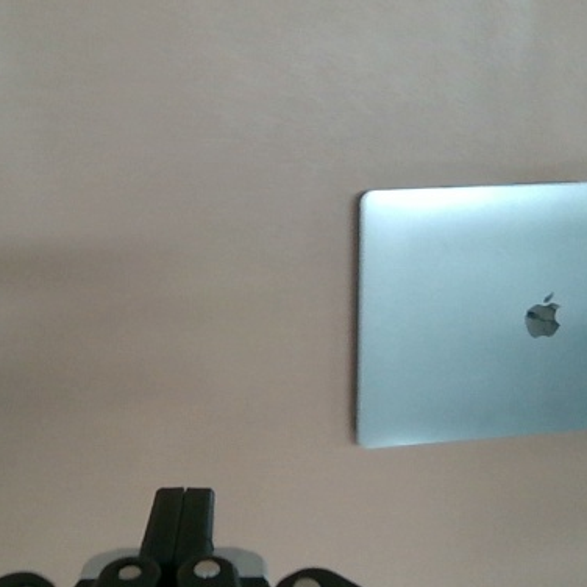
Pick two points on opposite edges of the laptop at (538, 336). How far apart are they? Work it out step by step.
Actual size ≈ 21.0 cm
Opposite edges: (532, 185), (542, 432)
Size in the image = √((542 - 532)² + (432 - 185)²) = 247 px
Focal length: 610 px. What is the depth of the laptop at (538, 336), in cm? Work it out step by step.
Depth = focal length × actual size / size in the image = 610 × 21.0 / 247 = 51.9 cm
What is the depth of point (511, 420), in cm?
50.9
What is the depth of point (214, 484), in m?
0.499
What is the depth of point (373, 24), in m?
0.428
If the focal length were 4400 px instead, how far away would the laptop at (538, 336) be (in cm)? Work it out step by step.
Depth = focal length × actual size / size in the image = 4400 × 21.0 / 247 = 374.1 cm
